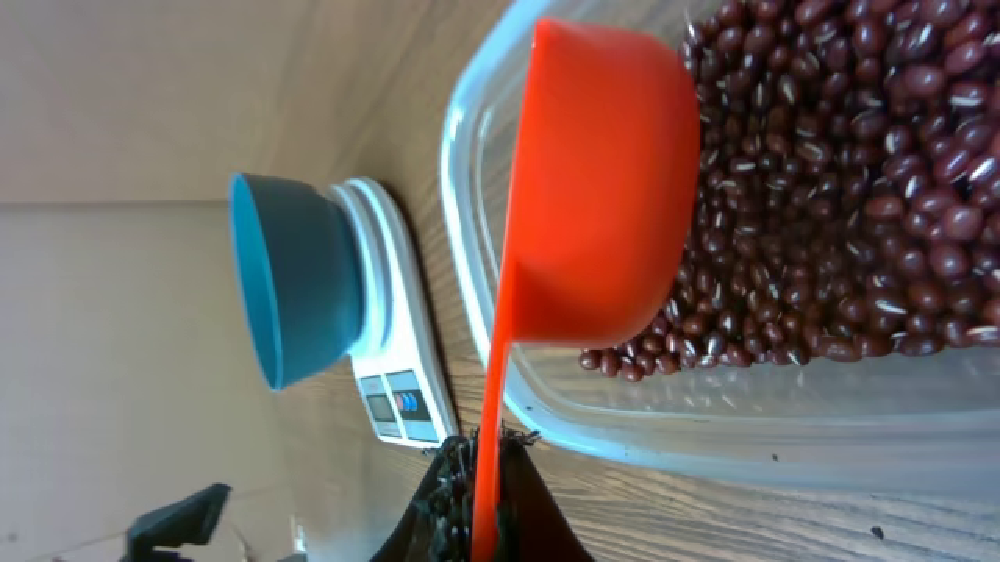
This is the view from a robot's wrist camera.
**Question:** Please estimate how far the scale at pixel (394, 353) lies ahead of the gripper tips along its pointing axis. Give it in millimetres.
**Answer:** Estimated 248mm.

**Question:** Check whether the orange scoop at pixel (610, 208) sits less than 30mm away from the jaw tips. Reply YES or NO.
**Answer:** NO

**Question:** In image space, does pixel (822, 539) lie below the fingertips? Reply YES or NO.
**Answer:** YES.

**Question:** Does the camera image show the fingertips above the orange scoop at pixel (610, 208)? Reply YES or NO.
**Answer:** NO.

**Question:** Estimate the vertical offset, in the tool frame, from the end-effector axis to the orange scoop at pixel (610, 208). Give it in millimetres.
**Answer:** Move the gripper 44mm up.

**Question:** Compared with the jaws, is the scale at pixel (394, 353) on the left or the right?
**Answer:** Hmm, left.

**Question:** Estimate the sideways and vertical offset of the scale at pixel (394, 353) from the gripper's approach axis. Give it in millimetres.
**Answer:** Shift 77mm left and 136mm down.

